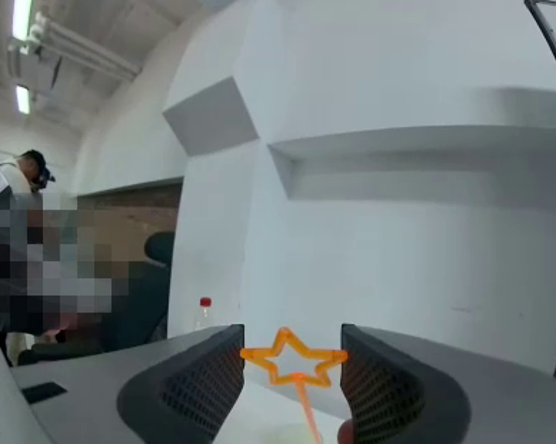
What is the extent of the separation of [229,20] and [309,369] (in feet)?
3.975

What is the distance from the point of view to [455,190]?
1.502 feet

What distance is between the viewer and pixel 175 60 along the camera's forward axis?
125.0cm

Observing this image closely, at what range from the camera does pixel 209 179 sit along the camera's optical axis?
70.9 centimetres

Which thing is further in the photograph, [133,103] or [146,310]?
[133,103]

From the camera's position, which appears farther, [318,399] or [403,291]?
[318,399]

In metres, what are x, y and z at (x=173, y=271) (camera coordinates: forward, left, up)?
(0.764, 0.393, -0.189)

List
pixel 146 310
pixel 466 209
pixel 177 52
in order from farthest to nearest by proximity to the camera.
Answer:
pixel 177 52 > pixel 146 310 > pixel 466 209

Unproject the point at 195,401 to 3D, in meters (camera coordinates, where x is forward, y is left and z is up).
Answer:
(0.070, 0.034, -0.072)

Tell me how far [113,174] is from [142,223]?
593 mm

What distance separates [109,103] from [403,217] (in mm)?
3451

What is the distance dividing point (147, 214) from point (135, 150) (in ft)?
1.516

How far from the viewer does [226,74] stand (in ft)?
1.687

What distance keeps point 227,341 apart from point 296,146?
59.9 cm

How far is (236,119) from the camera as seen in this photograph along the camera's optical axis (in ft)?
1.949

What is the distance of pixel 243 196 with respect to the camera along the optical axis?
61.2 cm

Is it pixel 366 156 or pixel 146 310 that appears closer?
pixel 366 156

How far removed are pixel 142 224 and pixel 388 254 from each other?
1.468m

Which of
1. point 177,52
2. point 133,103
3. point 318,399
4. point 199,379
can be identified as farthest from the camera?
point 133,103

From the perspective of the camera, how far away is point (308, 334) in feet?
2.087

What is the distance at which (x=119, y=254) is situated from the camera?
1.540m

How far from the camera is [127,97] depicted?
1719 mm

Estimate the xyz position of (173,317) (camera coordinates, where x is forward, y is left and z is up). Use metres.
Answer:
(0.742, 0.396, -0.363)
